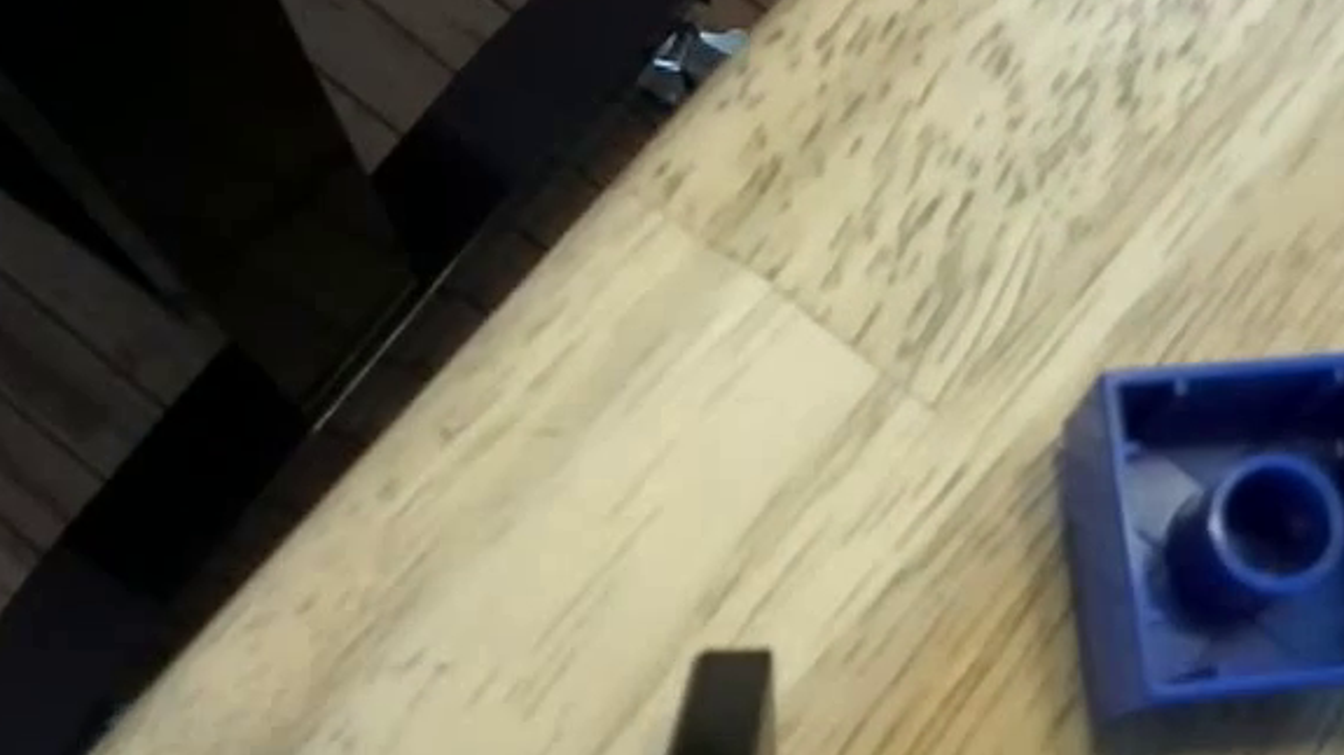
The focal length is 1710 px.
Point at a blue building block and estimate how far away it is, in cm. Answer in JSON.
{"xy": [1258, 548], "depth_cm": 16.7}
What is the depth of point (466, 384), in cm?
17.9
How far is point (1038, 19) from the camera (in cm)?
19.1
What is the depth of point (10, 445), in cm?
105.2
